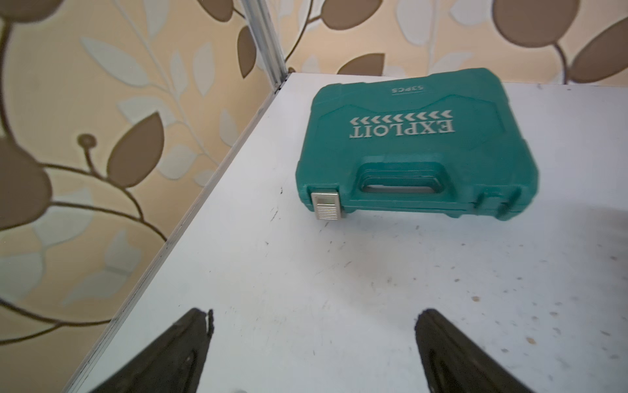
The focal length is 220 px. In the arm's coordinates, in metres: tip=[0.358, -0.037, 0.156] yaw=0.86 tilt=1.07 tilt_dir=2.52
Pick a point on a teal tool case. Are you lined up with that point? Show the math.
Teal tool case: at (414, 153)
Going straight down, the gripper lands at: (339, 339)
Gap right in the image ≈ 0.099 m
Gap up in the image ≈ 0.161 m
Image right, in the arm's axes = (cos(yaw), sin(yaw)) = (cos(0.86), sin(0.86)) = (0.652, 0.758)
Image up, in the arm's axes = (-sin(yaw), cos(yaw)) = (-0.758, 0.652)
Move = gap right × image right + gap up × image up = 0.099 × (0.652, 0.758) + 0.161 × (-0.758, 0.652) = (-0.057, 0.180) m
Target = tip + move = (0.358, -0.037) + (-0.057, 0.180) = (0.301, 0.143) m
Length of the move = √((-0.057)² + 0.180²) = 0.189 m
Lined up (within 0.02 m)? 0.189 ≥ 0.02, so no
